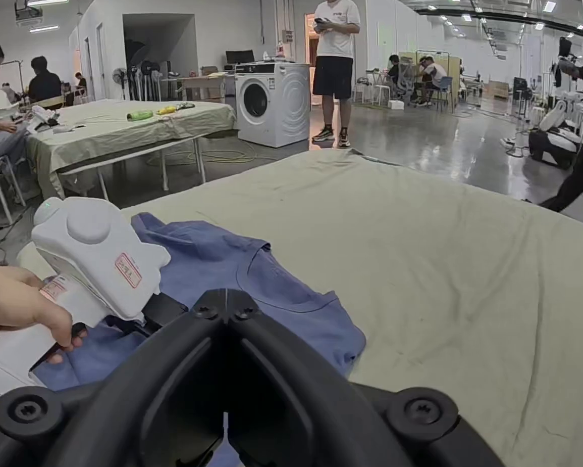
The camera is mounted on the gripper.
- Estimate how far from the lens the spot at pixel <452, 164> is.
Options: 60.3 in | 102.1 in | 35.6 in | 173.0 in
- 102.1 in
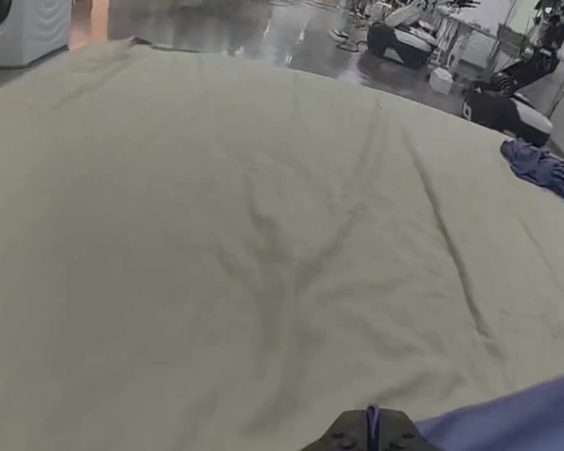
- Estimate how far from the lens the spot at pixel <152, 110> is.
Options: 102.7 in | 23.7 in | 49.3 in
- 23.7 in
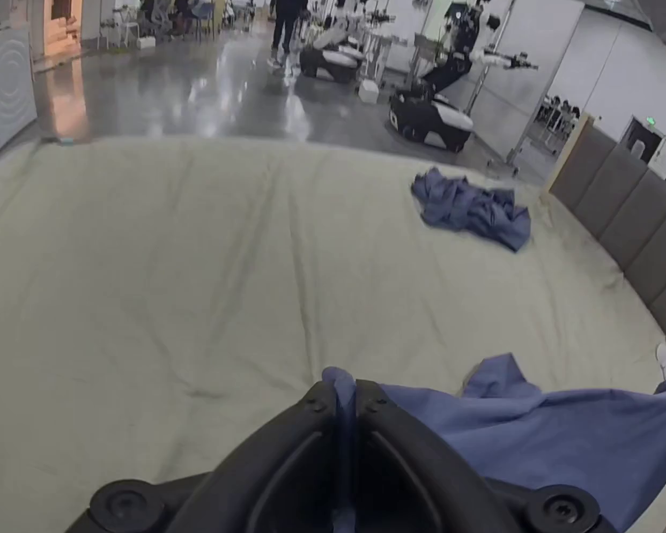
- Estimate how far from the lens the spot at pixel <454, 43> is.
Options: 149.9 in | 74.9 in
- 74.9 in
